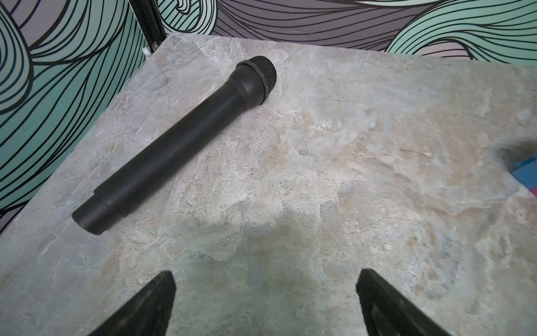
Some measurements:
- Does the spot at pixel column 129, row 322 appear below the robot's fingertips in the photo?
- Yes
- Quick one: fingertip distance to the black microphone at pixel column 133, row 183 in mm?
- Approx. 134mm
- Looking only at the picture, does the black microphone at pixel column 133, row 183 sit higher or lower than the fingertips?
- Higher
